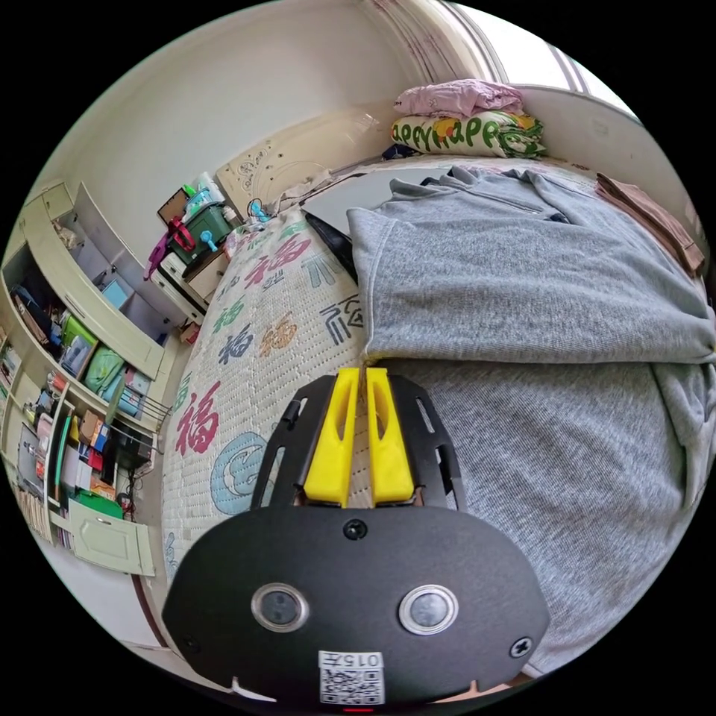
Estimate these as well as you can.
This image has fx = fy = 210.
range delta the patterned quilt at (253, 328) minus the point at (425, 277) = 0.143 meters.
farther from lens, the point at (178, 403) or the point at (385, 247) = The point at (178, 403).
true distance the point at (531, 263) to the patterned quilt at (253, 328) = 0.433 meters.
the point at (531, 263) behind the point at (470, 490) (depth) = 0.058 meters.
